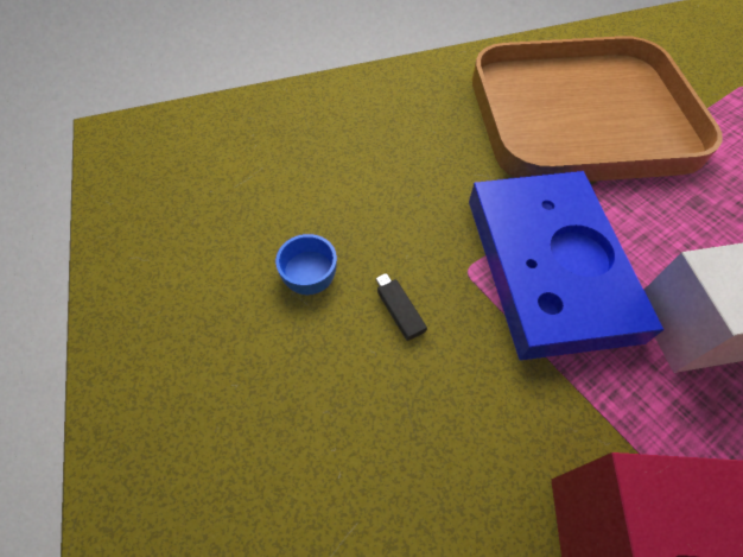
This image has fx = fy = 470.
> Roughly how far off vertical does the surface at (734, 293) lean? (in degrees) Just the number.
90
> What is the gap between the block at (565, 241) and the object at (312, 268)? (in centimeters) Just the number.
9.6
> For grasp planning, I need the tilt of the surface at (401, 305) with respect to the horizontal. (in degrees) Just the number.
0
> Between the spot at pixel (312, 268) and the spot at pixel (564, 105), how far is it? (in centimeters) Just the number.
24.6
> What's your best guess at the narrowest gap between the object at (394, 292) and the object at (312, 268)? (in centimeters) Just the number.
2.5
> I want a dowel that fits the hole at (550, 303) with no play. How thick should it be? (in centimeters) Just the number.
1.4
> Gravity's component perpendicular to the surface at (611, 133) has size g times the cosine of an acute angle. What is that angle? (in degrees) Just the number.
0
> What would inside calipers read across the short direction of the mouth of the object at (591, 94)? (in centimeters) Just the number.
13.5
